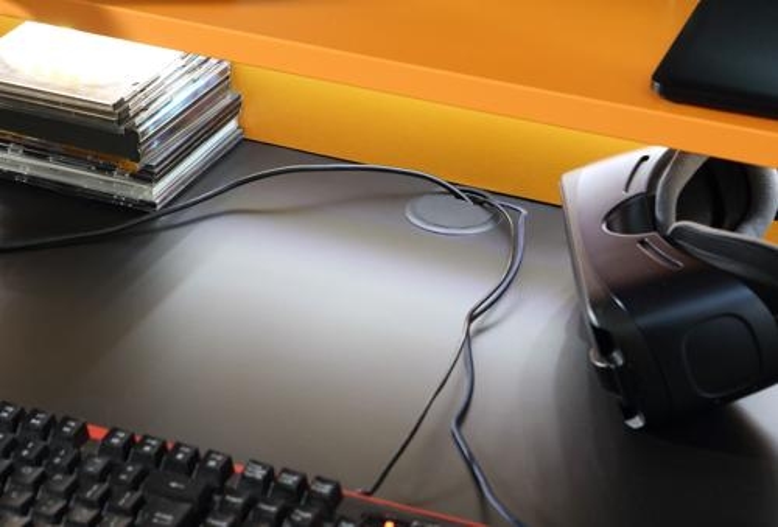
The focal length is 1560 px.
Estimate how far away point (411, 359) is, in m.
1.014
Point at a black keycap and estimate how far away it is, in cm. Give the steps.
Position in the image: (178, 488)
Edges: (147, 482), (209, 495)
Span in pixels = sqrt((209 - 147)^2 + (495 - 482)^2) = 63 px
Real span: about 3.5 cm
Depth = focal length * real span / span in pixels = 1560 * 3.5 / 63 = 86.7 cm
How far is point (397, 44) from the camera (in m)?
0.849
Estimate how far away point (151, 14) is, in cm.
87.5
